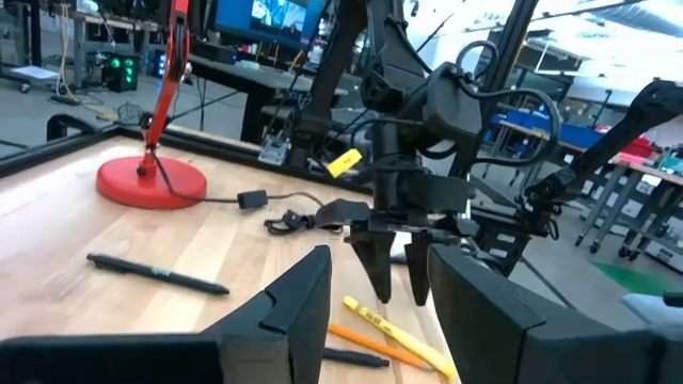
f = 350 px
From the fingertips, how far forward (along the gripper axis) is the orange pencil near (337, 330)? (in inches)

7.5 inches

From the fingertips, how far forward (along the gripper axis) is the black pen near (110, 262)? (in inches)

8.2 inches

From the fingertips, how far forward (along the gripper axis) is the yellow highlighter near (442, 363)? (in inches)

6.9 inches

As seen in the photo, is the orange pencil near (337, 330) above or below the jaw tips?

Below

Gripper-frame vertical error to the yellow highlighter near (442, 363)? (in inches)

8.9 inches down

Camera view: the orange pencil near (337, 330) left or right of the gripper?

Left

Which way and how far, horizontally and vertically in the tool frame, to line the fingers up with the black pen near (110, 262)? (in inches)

9.9 inches to the left, 5.1 inches down

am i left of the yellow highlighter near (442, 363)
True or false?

True

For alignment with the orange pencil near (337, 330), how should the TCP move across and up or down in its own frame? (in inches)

0.7 inches to the left, 7.7 inches down

